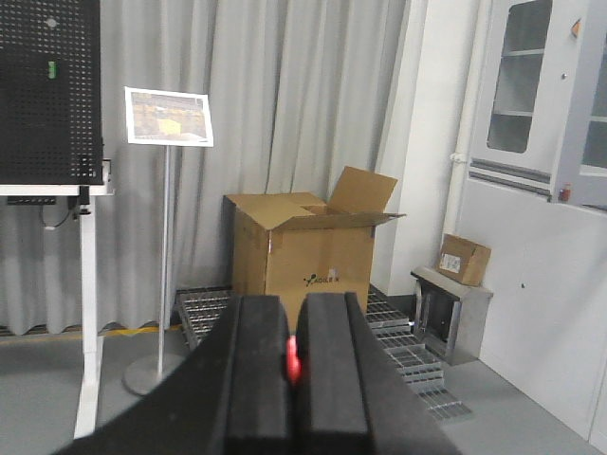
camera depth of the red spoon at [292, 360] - 0.1 meters.
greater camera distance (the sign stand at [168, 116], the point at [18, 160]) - The sign stand at [168, 116].
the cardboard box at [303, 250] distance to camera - 1.9 meters.
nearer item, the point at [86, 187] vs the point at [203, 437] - The point at [203, 437].
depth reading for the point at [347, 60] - 2.3 meters.
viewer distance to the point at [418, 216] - 2.6 meters.
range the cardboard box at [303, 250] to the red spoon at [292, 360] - 1.8 meters.
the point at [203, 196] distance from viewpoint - 2.3 meters.
